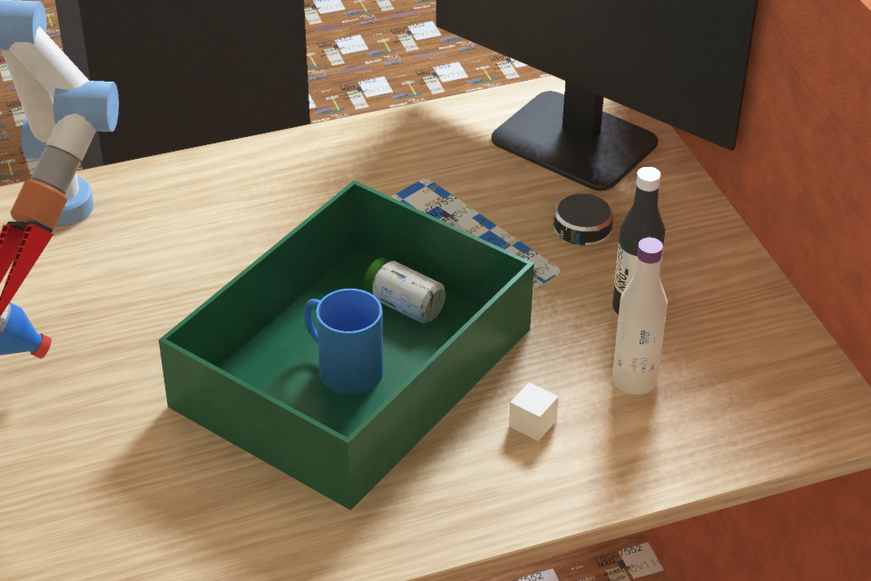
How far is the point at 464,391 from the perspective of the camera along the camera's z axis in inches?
88.38

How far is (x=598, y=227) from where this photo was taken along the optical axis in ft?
8.062

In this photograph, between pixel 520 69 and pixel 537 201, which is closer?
pixel 537 201

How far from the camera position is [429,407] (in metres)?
2.172

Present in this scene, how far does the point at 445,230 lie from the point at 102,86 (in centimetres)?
49.0

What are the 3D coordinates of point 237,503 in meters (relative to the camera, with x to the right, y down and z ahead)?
(-0.243, 0.261, 2.109)

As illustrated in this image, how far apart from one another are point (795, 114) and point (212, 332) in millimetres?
827

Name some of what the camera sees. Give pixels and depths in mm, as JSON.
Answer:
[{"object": "jar", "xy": [405, 290], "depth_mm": 2320}, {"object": "mug", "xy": [347, 339], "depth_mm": 2180}]

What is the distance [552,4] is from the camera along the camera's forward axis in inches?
99.66

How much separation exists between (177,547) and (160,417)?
221 mm

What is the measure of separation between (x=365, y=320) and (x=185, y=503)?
345mm

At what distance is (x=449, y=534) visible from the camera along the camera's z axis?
2075mm

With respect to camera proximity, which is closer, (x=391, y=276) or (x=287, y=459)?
(x=287, y=459)

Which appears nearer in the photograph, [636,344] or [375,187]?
[636,344]

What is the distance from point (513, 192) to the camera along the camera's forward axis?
2.569m

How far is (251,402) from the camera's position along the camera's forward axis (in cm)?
210.0

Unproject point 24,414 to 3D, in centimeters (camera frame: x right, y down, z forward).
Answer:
(-53.1, 16.0, 221.9)

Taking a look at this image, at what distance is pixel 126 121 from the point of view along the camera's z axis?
3.335 metres
